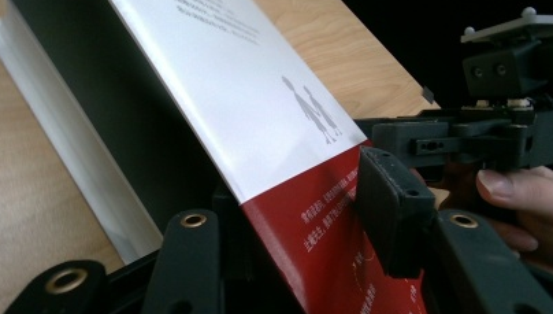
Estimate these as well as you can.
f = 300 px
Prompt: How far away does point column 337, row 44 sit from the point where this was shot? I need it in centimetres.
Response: 37.2 centimetres

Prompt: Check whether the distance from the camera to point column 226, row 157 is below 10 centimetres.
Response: Yes

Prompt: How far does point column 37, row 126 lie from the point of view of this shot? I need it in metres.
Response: 0.122 metres

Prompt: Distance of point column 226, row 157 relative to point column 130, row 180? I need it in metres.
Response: 0.069 metres

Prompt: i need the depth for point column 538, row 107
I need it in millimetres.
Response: 177 millimetres

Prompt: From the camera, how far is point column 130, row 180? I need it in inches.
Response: 4.8 inches

